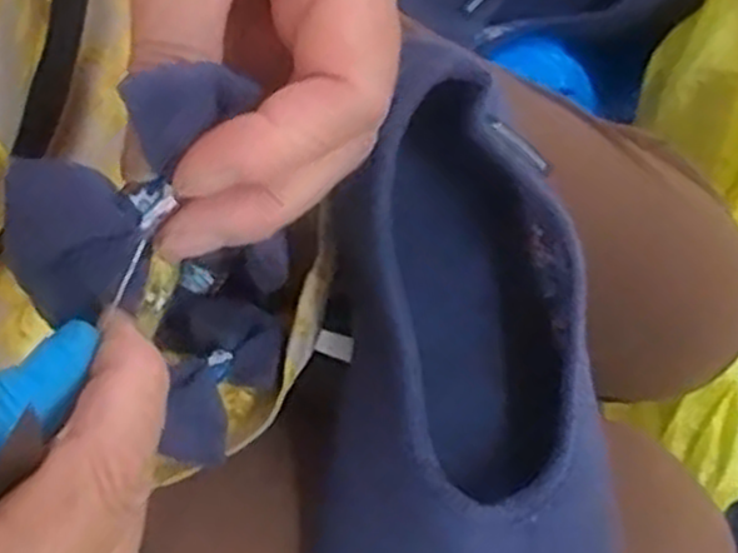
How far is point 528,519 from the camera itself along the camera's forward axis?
31.4 cm

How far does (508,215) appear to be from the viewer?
0.36 meters

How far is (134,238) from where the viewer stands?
0.21m

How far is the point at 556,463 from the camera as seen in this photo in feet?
1.05

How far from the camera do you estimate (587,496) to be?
12.83 inches

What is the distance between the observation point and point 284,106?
201mm

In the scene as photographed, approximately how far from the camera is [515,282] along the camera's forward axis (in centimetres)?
35.9

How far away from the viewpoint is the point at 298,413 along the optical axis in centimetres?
36.2

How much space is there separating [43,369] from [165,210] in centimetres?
4.4

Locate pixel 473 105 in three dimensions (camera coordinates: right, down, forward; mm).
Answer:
(34, -59, 319)

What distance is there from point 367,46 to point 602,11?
0.52 metres

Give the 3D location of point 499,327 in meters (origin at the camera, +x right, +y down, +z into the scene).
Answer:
(0.046, 0.017, 0.353)

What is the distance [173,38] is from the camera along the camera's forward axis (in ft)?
0.69

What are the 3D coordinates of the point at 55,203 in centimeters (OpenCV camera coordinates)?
(-7.3, -1.7, 20.9)
